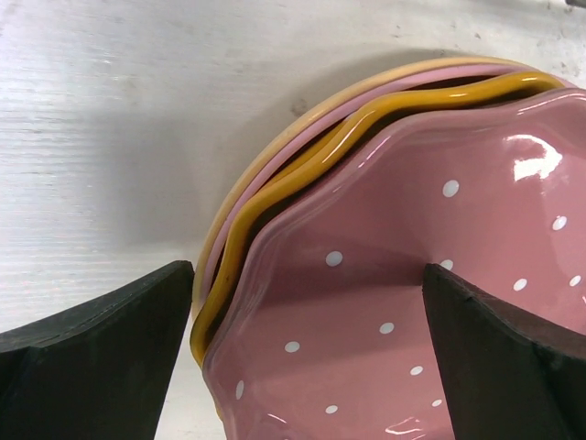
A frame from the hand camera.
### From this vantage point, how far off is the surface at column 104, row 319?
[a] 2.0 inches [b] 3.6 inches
b

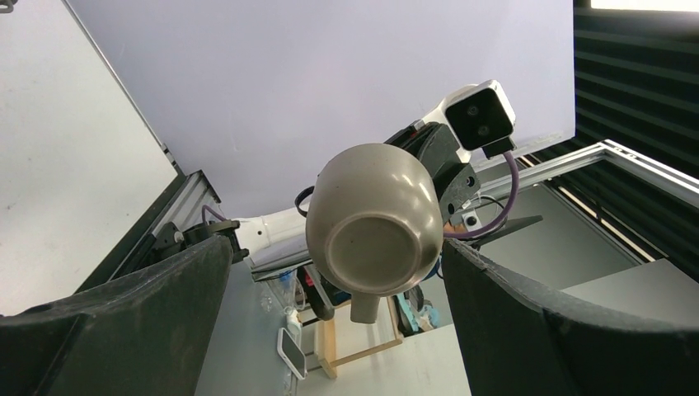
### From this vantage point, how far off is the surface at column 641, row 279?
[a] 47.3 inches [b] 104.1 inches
b

